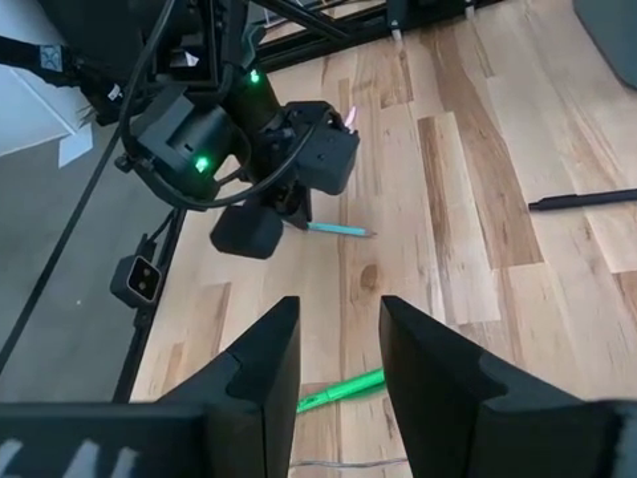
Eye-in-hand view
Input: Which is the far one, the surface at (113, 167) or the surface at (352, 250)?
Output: surface at (113, 167)
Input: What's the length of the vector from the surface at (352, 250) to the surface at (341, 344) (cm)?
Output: 10.4
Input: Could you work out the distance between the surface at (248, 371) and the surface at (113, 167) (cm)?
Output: 269.7
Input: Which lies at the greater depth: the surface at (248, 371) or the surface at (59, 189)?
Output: surface at (59, 189)
